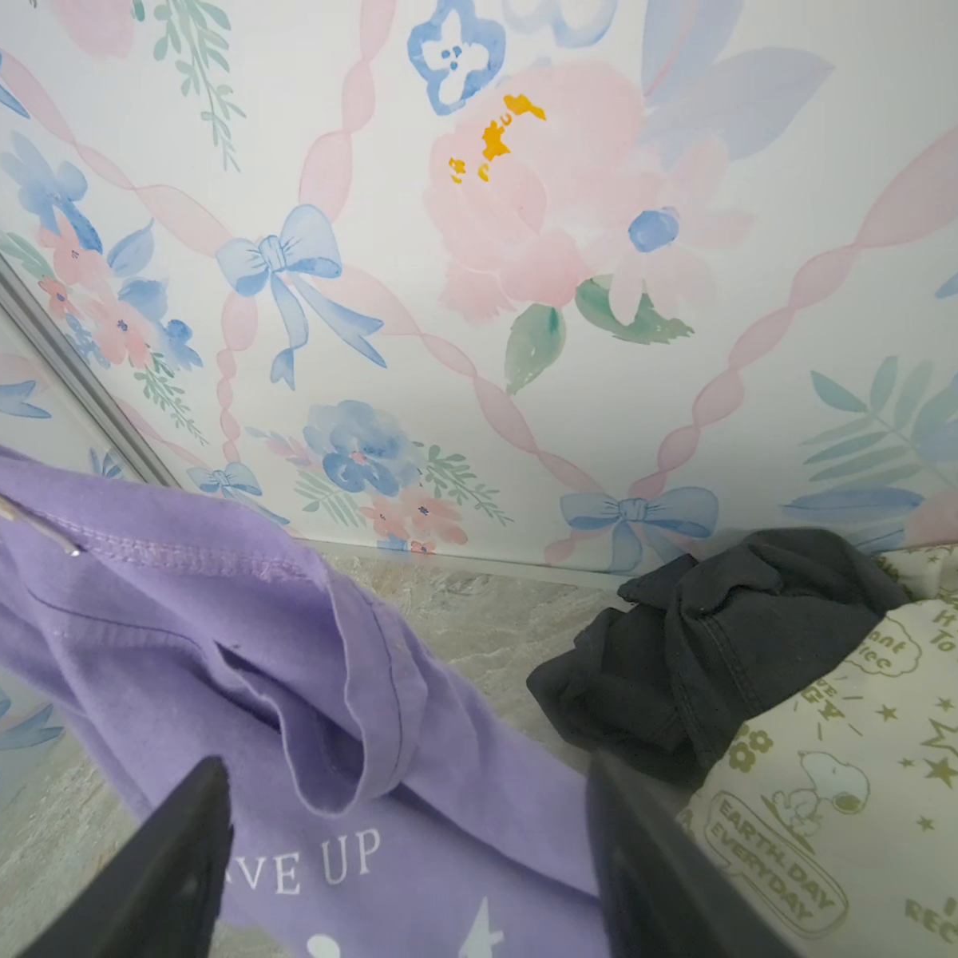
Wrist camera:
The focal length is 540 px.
Input: So the gripper opens to 30 centimetres. Is the cloth at (x=739, y=627) narrow enough for it? Write 1 for yes and 0 for no.
Output: 1
Input: Identify the direction, left or right, in which the cloth at (x=739, y=627) must move to be horizontally centred in the picture.
Output: Left.
